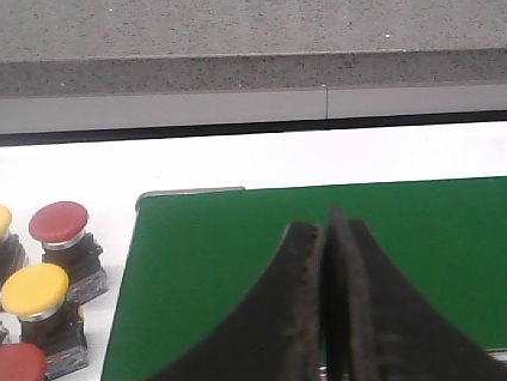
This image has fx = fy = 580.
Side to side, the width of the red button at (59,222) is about 37 millimeters.
